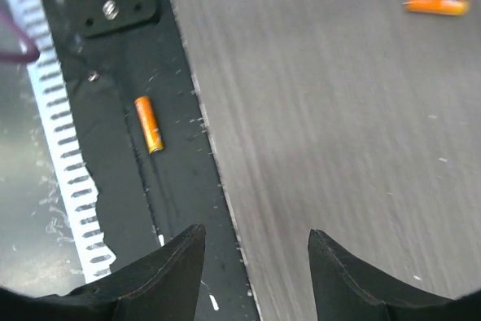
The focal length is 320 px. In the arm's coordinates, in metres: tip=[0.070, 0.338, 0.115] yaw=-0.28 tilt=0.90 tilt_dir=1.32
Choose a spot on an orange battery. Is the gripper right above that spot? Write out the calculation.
Orange battery: at (143, 105)
Spot straight below the gripper: (262, 221)
Error right in the picture: about -0.093 m
Error up in the picture: about 0.090 m
Picture right, in the arm's axes = (cos(yaw), sin(yaw)) = (cos(-0.28), sin(-0.28)) = (0.961, -0.276)
Picture up, in the arm's axes = (-sin(yaw), cos(yaw)) = (0.276, 0.961)
Move = error right * picture right + error up * picture up = -0.093 * (0.961, -0.276) + 0.090 * (0.276, 0.961) = (-0.065, 0.112) m
Goal = tip + move = (0.070, 0.338) + (-0.065, 0.112) = (0.005, 0.450) m
Distance to move = sqrt((-0.065)^2 + 0.112^2) = 0.129 m
Lined up (within 0.02 m)? 0.129 >= 0.02, so no
